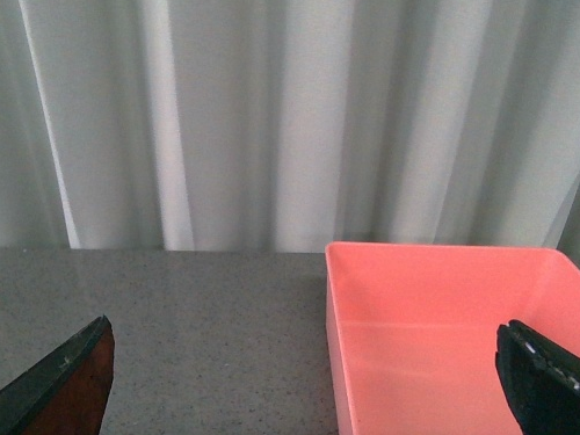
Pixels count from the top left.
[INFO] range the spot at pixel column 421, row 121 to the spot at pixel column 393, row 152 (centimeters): 6.4
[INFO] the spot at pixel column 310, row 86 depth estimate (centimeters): 56.3
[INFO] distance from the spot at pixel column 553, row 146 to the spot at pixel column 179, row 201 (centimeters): 48.9
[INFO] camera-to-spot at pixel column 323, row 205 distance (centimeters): 64.7
